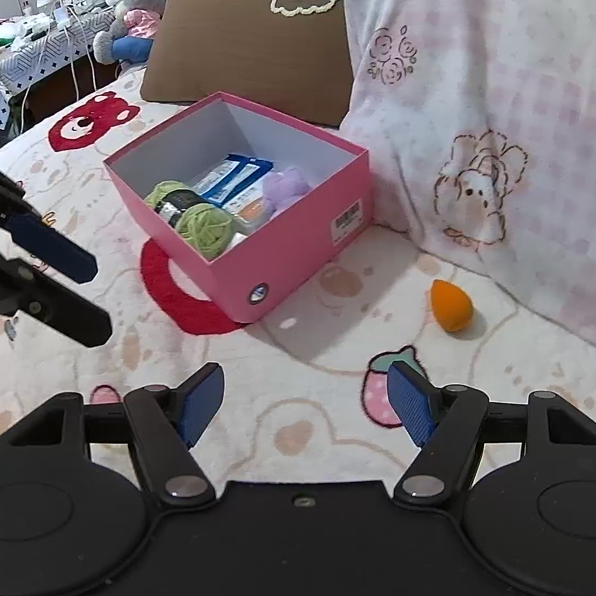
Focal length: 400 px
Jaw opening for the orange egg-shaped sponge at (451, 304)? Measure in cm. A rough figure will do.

4 cm

